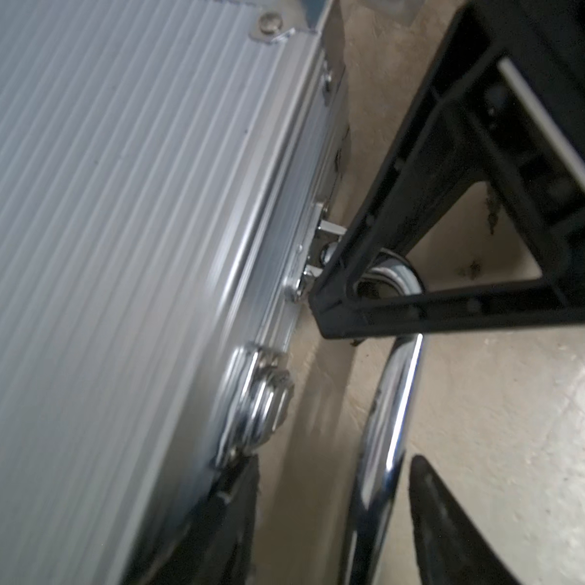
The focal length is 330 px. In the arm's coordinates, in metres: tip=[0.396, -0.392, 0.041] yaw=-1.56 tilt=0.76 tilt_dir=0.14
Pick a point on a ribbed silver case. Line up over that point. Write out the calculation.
Ribbed silver case: pixel (110, 145)
Spot straight below the gripper: (343, 457)
Gap right in the image ≈ -0.049 m
Gap up in the image ≈ 0.076 m
Image right, in the arm's axes = (cos(yaw), sin(yaw)) = (cos(-1.56), sin(-1.56)) = (0.011, -1.000)
Image up, in the arm's axes = (-sin(yaw), cos(yaw)) = (1.000, 0.011)
Move = gap right × image right + gap up × image up = -0.049 × (0.011, -1.000) + 0.076 × (1.000, 0.011) = (0.075, 0.050) m
New position = tip + move = (0.396, -0.392) + (0.075, 0.050) = (0.471, -0.342) m
Distance to move = √(0.075² + 0.050²) = 0.090 m
Lined up already (within 0.02 m)? 0.090 ≥ 0.02, so no
